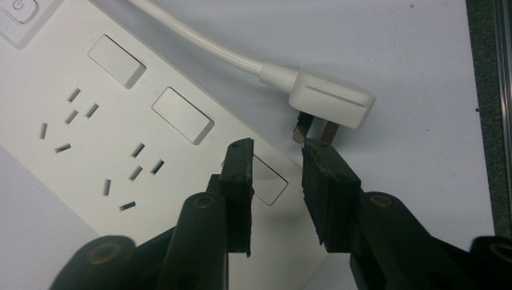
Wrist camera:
If the image is turned a quarter turn counterclockwise, does the plug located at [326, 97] end up higher or lower than the power strip?
Answer:
higher
After a horizontal mirror of the image, is the plug found to the left or right of the power strip?
Answer:
left
If the image were mirrored left to right before planning, on which side, left or right, would the switch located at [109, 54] appear?
Answer:
right
